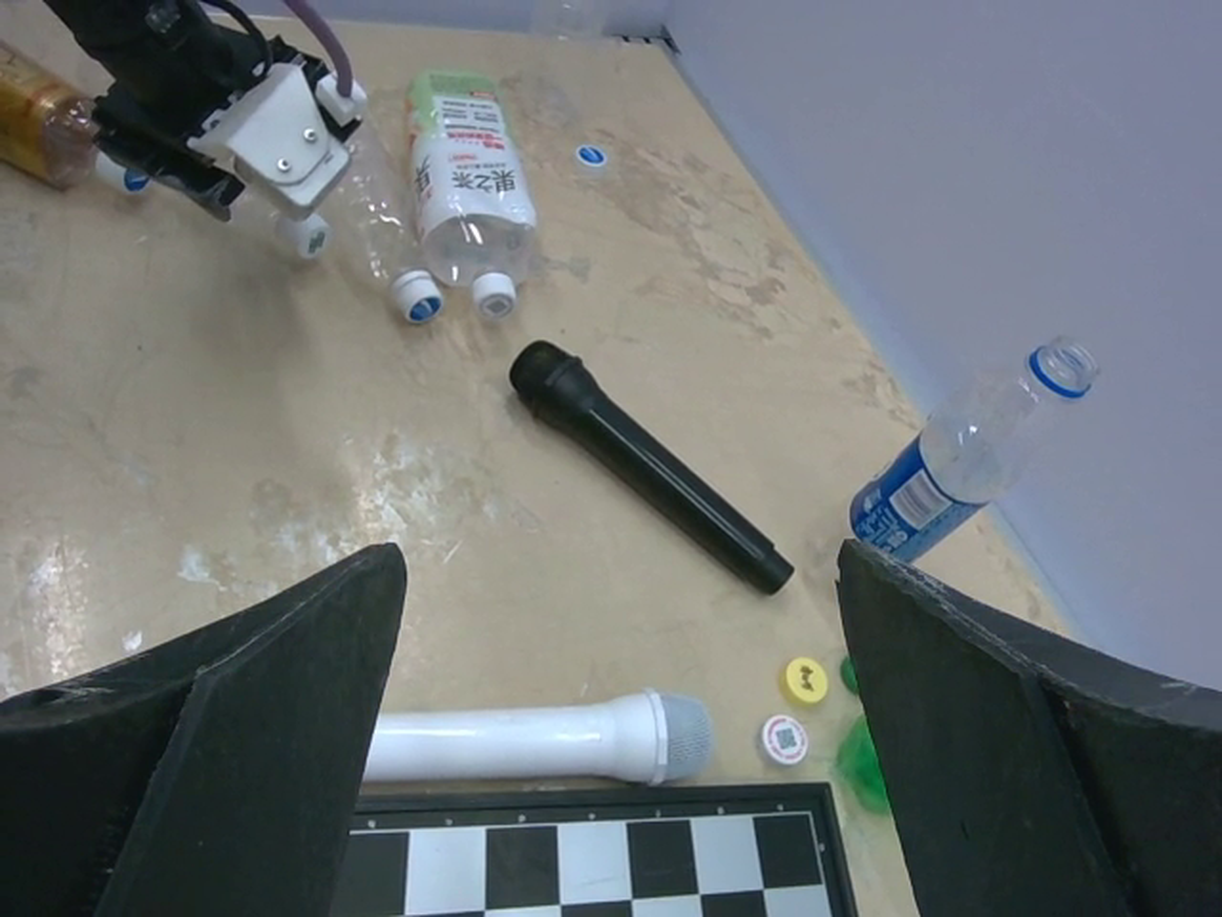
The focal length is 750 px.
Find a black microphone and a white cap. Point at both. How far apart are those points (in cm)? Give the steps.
Black microphone: pixel (548, 377), depth ≈ 49.4 cm
White cap: pixel (413, 291), depth ≈ 52.0 cm
Offset in the image plane ≈ 11.6 cm
Depth offset = 52.0 - 49.4 = 2.6 cm
Distance = √(offset in the image plane² + depth offset²) = √(11.6² + 2.6²) = 11.9 cm
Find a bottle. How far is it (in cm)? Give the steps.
Position in the image: (978, 440)
Edges: (936, 409), (1013, 481)
Size in the image = √((1013 - 936)² + (481 - 409)²) = 105 px
Real size ≈ 5.5 cm
Distance = focal length × real size / size in the image = 750 × 5.5 / 105 = 39.3 cm
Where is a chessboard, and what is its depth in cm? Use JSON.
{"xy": [701, 851], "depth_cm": 38.4}
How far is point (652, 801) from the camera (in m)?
0.390
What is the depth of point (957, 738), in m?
0.096
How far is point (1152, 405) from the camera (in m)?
0.517
